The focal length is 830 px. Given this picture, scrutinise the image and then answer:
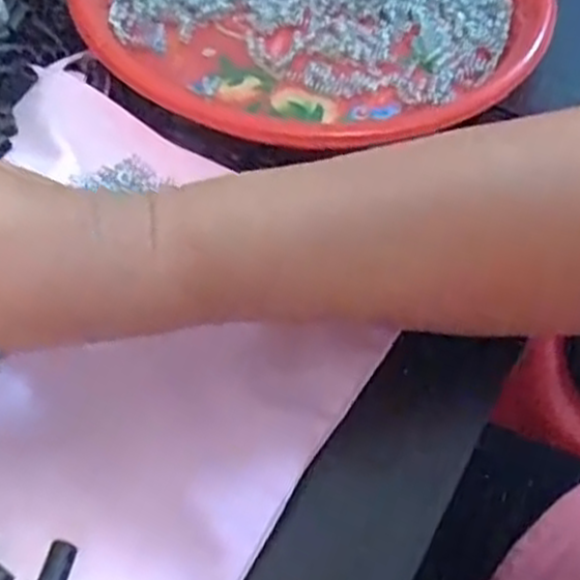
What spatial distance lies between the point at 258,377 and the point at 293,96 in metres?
0.155

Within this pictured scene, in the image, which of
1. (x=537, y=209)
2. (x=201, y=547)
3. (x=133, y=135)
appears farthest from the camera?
(x=133, y=135)

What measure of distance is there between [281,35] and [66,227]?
218 millimetres

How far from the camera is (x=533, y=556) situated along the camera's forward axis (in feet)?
1.513

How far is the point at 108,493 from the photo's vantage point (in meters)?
0.294

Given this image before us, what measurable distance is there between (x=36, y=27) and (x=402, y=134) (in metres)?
0.197

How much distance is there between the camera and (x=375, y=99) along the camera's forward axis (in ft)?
1.282

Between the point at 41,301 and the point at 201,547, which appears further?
the point at 201,547

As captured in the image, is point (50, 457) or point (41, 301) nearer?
point (41, 301)

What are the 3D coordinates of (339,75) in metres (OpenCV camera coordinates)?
(0.024, -0.104, 0.396)

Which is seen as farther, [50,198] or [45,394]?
[45,394]

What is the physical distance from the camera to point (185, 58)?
404mm

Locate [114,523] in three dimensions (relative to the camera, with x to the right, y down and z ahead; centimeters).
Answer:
(-6.0, 7.9, 28.9)

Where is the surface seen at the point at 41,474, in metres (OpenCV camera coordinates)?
(-0.088, 0.065, 0.301)

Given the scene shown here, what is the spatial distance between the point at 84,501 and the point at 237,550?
0.058m

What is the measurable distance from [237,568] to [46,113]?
0.731 feet

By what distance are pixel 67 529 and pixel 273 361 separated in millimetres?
90

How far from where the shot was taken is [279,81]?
0.397 meters

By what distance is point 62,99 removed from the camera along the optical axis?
0.384 metres

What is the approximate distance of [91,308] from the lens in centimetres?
24.1

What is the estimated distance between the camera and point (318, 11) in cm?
42.1

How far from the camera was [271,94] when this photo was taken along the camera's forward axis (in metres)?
0.393

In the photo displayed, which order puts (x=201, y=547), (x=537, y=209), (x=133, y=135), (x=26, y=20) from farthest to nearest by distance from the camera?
(x=26, y=20) > (x=133, y=135) > (x=537, y=209) > (x=201, y=547)
